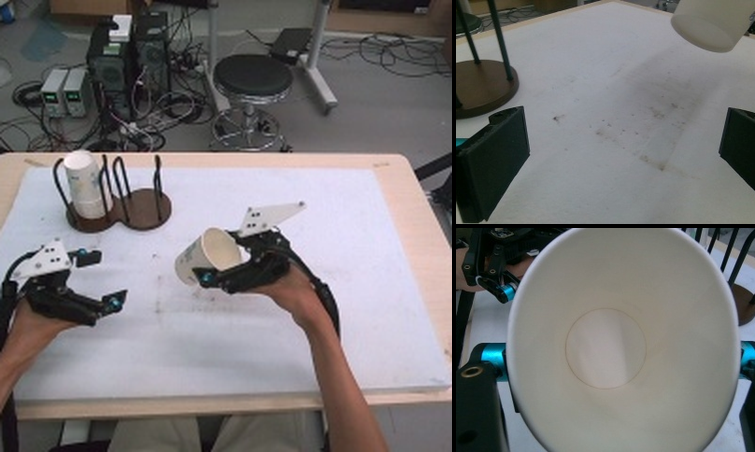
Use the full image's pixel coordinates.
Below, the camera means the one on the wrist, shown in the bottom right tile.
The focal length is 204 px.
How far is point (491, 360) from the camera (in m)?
0.08
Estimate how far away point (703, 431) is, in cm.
6.9
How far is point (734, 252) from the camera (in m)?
0.45
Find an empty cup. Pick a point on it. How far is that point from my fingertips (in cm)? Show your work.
Where the fingertips would meet: pixel (612, 351), depth ≈ 11.2 cm
Empty cup: pixel (619, 344), depth ≈ 11.0 cm
Ahead = object depth − fingertip depth = 11.0 − 11.2 = -0.2 cm
Right of the fingertips ≈ 0.3 cm
Down from the fingertips ≈ -0.4 cm
Distance = √(ahead² + right² + down²) = √((-0.2)² + 0.3² + (-0.4)²) = 0.5 cm
